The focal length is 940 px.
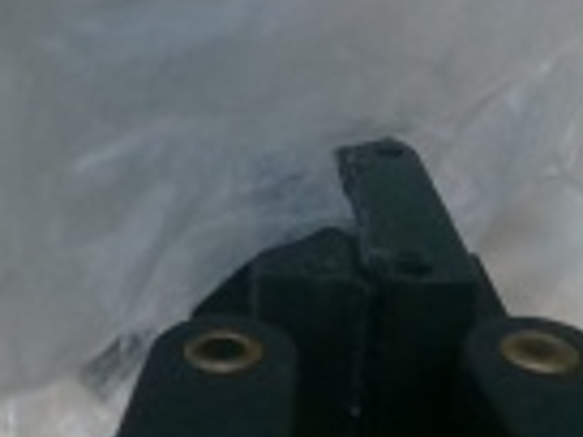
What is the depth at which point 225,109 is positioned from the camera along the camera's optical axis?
0.162 m

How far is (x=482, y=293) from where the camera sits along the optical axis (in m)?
0.084

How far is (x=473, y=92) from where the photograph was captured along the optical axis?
0.561 ft

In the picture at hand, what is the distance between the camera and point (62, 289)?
6.67 inches

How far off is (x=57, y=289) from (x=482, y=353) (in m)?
0.112

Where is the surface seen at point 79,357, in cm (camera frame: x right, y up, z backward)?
(-3.8, -2.5, -16.8)

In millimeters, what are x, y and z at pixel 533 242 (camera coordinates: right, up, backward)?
(44, -4, -174)

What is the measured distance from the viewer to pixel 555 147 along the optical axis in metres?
0.177

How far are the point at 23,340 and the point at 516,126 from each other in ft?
0.324

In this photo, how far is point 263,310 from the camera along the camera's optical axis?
3.26 inches

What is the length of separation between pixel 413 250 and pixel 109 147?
3.72 inches

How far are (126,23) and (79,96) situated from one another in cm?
1.7

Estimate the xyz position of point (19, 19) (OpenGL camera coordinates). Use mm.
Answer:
(-54, 40, -180)

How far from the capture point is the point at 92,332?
167 millimetres

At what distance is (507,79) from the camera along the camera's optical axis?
0.174 metres

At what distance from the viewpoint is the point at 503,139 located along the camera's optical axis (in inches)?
6.79
